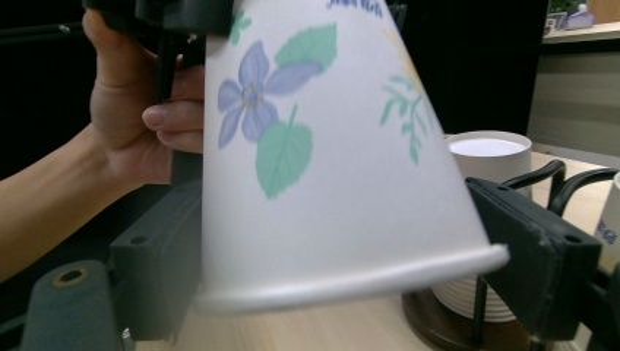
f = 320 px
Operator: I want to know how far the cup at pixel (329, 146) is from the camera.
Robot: 6.3 centimeters or so.
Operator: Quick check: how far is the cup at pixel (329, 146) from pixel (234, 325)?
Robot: Estimated: 26.7 centimeters.
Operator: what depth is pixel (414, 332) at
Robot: I'd estimate 24.3 centimeters.
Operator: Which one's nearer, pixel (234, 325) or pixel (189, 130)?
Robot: Pixel (189, 130) is nearer the lens.
